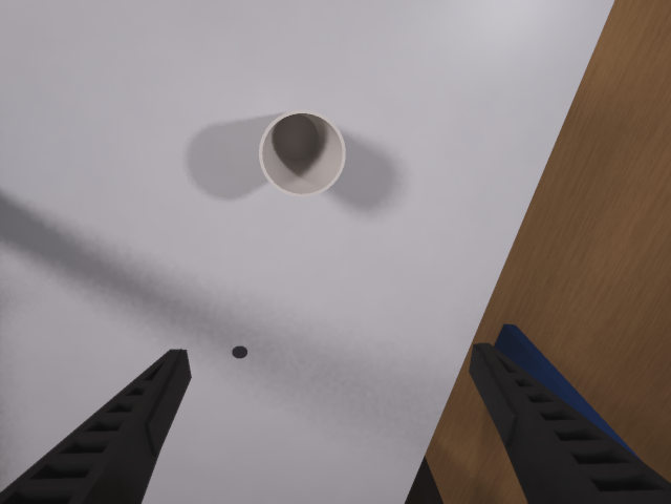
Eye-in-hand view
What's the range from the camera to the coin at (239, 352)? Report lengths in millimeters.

Close to 567 mm.

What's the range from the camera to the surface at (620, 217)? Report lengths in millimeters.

Around 1695 mm.

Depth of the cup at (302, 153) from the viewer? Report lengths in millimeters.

Estimated at 462 mm.

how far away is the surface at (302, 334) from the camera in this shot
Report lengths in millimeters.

Looks like 573 mm.

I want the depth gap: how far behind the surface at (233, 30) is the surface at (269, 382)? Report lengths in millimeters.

The surface at (269, 382) sits 195 mm further back.

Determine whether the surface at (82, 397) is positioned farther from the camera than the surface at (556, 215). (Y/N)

N

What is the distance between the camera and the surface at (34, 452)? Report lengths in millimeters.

It's about 588 mm away.

